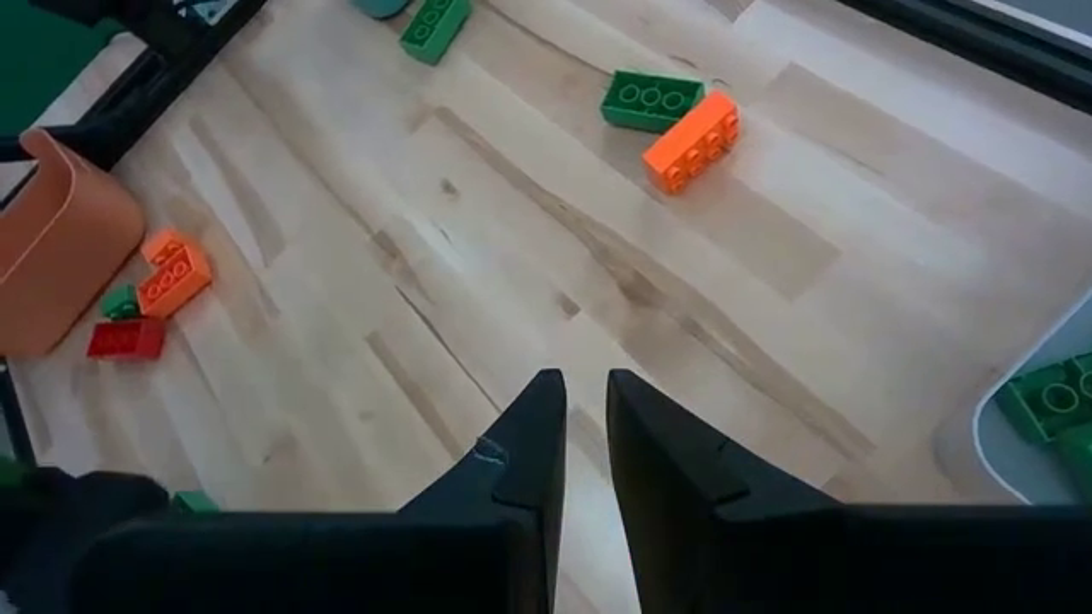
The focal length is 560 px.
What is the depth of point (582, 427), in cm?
34.7
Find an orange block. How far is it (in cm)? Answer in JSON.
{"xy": [703, 135], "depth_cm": 34.5}
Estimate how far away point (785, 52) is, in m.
0.38
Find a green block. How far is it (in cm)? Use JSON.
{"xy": [650, 101], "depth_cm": 38.6}
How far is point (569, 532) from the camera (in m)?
0.33
